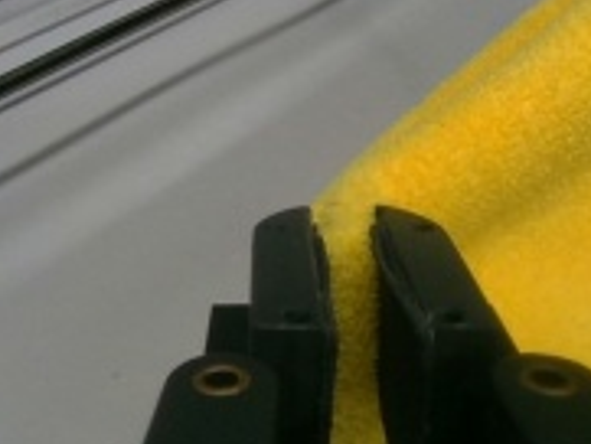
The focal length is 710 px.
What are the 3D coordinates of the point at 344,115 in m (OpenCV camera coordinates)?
(0.015, -0.032, 0.216)

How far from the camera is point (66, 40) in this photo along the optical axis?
20.8cm

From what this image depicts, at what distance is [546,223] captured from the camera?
121 mm

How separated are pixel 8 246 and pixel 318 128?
93 mm

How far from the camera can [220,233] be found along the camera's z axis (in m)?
0.184

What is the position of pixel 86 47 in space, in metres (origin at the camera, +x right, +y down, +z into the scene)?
(-0.061, -0.051, 0.206)

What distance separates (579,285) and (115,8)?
0.163 m

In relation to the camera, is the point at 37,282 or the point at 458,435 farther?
the point at 37,282

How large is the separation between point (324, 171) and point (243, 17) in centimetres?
6.4

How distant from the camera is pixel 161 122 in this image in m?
0.199

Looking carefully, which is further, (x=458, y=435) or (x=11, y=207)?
(x=11, y=207)

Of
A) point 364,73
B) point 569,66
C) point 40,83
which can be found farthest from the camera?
point 364,73

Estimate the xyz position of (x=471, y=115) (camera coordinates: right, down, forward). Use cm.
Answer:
(2.7, -1.6, 11.0)

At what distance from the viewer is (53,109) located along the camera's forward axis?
0.194 meters

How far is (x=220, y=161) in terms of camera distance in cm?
19.7

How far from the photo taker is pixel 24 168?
18.2cm

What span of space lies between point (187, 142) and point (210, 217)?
26 millimetres

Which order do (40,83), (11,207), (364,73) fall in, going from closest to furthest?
(11,207) < (40,83) < (364,73)

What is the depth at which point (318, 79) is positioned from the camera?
0.222 m

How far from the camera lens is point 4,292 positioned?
0.163m

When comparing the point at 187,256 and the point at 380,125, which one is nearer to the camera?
the point at 187,256

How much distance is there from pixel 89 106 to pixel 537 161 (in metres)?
0.130

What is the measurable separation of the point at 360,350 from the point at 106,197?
0.352ft
